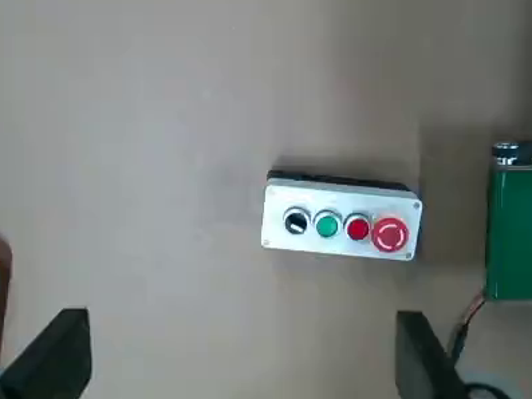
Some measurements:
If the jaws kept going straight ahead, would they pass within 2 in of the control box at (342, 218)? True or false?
False.
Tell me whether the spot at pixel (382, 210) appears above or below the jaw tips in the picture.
The spot at pixel (382, 210) appears above the jaw tips in the picture.
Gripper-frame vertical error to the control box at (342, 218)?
It's 7.3 cm down in the gripper's frame.
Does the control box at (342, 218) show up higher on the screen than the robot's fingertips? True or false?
True.
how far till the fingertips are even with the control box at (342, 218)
Close to 39.8 cm.
